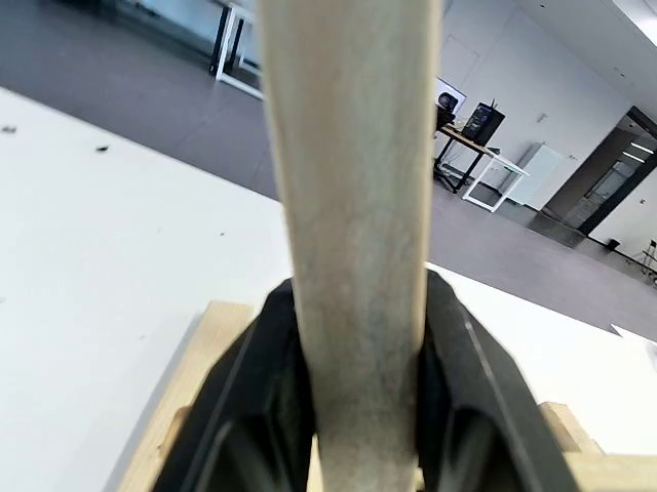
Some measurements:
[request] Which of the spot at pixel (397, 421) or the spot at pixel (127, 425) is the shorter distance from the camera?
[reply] spot at pixel (397, 421)
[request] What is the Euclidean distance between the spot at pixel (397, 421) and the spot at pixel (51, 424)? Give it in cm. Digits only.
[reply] 21.6
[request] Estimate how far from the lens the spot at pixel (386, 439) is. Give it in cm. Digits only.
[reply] 6.7
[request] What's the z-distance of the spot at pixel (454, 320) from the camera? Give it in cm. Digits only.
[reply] 6.2
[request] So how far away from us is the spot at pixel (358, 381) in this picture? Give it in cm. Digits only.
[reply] 6.2
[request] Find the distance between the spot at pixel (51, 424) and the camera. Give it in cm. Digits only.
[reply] 17.5
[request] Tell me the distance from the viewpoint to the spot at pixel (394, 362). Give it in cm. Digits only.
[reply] 6.0
